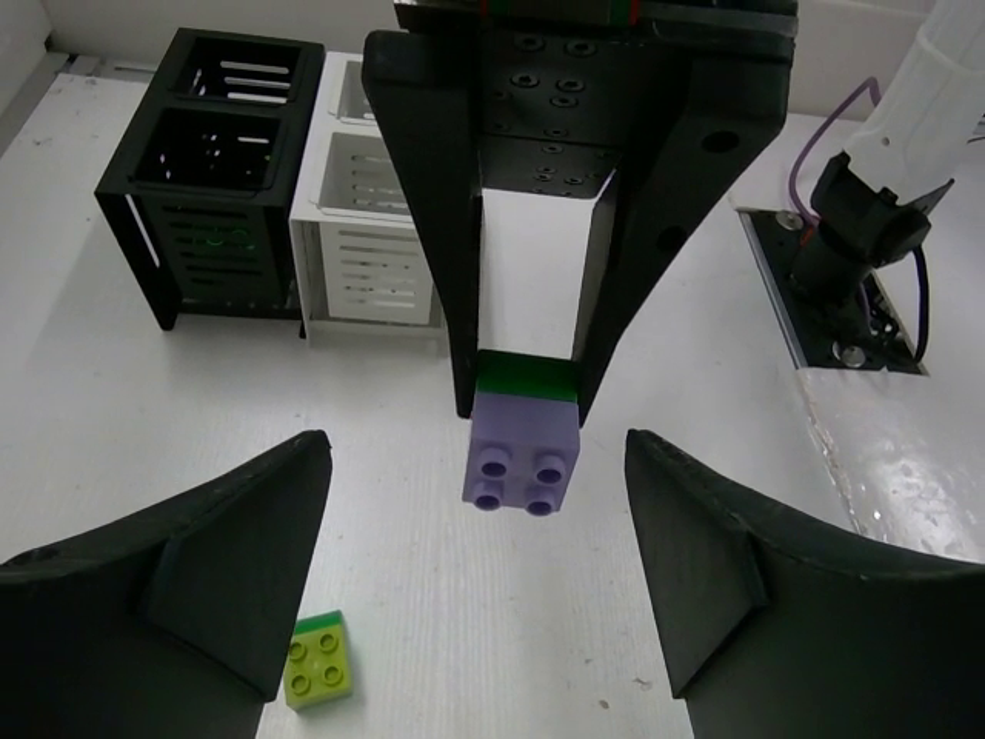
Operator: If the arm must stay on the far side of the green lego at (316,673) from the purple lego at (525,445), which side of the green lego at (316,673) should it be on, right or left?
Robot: left
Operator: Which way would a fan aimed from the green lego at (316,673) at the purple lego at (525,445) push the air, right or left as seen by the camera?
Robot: right
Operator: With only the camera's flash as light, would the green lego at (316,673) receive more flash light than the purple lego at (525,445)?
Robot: no
